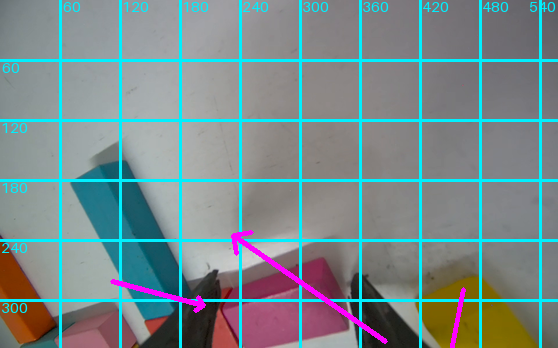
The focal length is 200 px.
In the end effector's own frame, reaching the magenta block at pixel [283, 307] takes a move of 0.002 m right, 0.008 m down and 0.005 m back.
